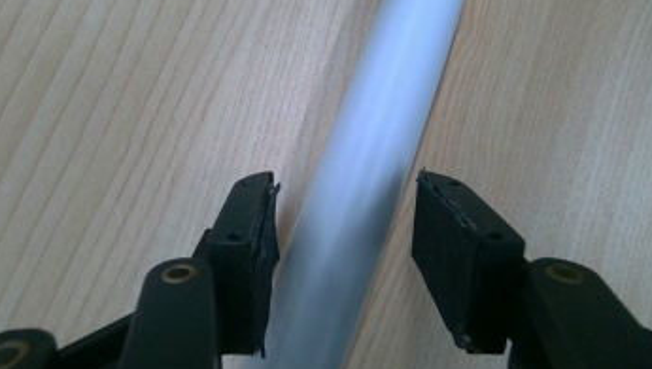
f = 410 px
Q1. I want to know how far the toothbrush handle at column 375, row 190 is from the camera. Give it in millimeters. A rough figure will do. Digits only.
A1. 104

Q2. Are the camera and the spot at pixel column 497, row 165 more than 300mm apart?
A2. No

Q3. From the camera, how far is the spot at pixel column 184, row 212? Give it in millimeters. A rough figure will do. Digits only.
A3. 129

